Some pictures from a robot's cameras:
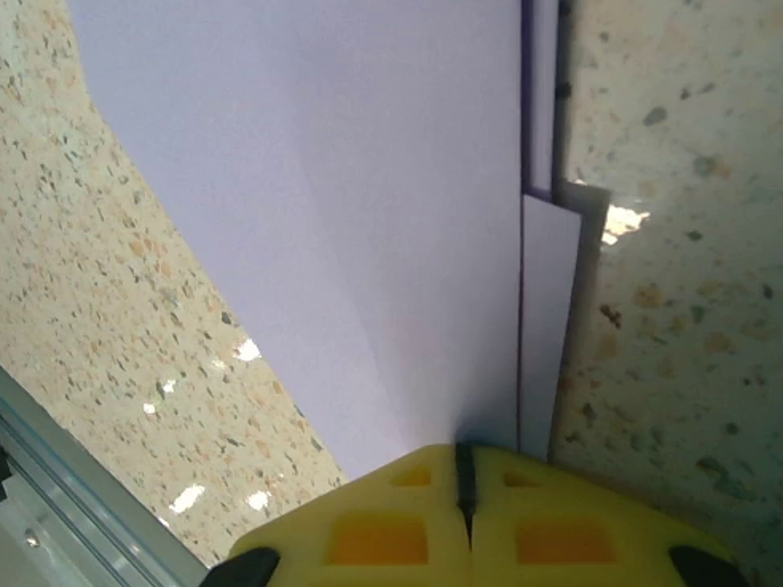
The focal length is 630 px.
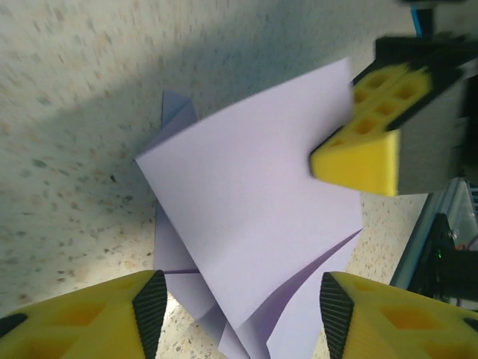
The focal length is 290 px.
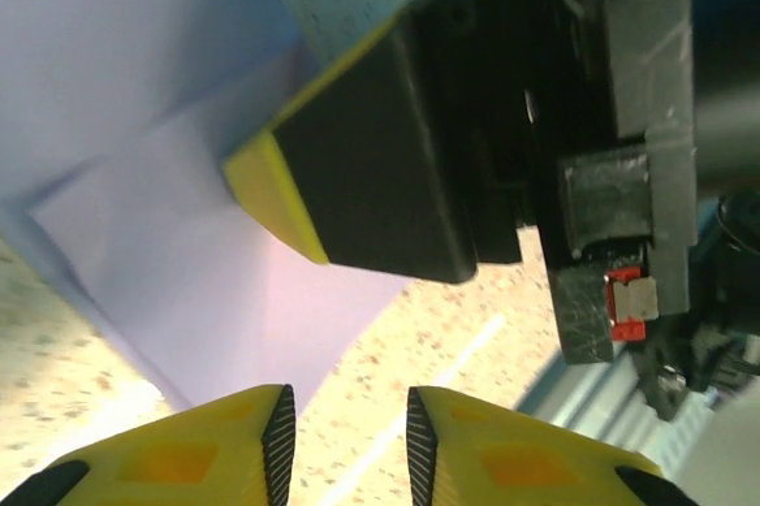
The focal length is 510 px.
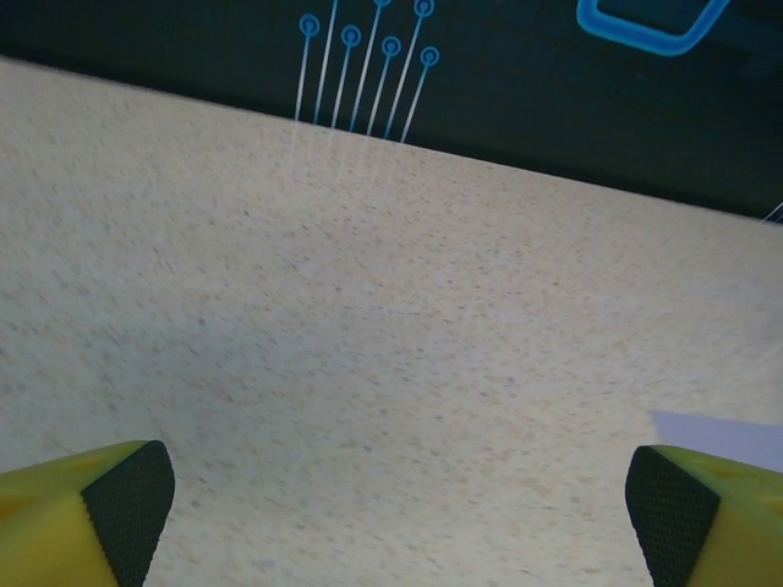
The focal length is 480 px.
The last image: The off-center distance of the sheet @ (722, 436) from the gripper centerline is 24.4 cm right.
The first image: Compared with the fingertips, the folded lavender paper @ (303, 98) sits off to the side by 2.3 cm left.
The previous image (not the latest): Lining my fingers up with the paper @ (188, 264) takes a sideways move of 4.6 cm left.
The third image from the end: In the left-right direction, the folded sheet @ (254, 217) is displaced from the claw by 0.5 cm right.
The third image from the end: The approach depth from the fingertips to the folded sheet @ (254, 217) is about 4.4 cm.
